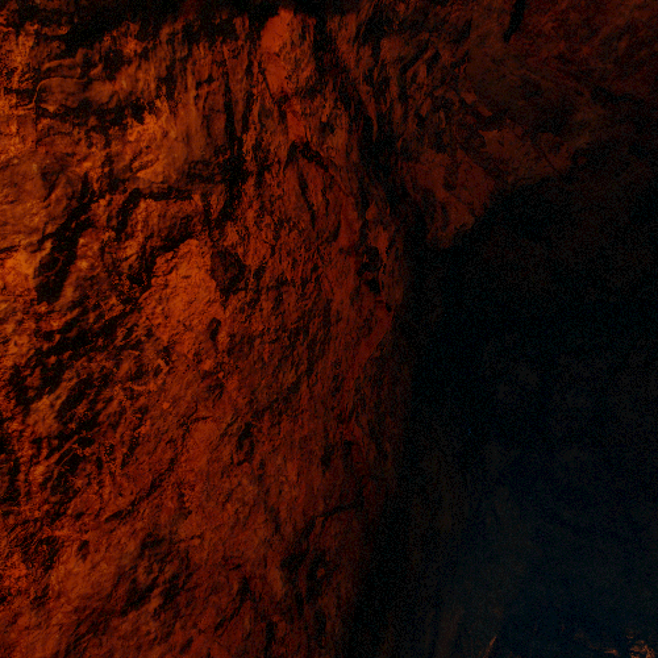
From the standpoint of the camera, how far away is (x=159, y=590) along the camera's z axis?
1479mm

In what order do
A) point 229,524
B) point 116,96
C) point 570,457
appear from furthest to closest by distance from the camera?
point 570,457 > point 229,524 > point 116,96

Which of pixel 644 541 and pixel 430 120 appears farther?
pixel 644 541

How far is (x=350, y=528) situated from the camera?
2.21 meters

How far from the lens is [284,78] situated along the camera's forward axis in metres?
2.19

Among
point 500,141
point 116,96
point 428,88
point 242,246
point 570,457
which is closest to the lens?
point 116,96

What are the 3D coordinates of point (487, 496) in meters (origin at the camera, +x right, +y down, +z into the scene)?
(2.07, 2.20, 5.22)

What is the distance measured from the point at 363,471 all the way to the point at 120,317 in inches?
60.9

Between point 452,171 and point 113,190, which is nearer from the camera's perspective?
point 113,190

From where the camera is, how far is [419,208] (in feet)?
10.1

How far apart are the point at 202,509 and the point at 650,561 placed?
5.88 metres

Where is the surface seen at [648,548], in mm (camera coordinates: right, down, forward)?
(3920, 2694, 4741)

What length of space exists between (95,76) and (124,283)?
26.2 inches

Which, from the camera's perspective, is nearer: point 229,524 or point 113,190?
point 113,190

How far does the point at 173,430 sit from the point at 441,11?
2.86m

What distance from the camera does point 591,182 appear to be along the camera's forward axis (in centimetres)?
311

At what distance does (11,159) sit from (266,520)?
1.58 m

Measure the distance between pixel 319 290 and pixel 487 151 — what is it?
193cm

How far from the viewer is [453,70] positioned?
298 centimetres

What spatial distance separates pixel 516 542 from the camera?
543 cm

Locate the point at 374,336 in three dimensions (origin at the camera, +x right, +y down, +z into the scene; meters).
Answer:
(0.29, 0.05, 2.66)

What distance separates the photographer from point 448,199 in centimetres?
319

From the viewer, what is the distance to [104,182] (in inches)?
60.8
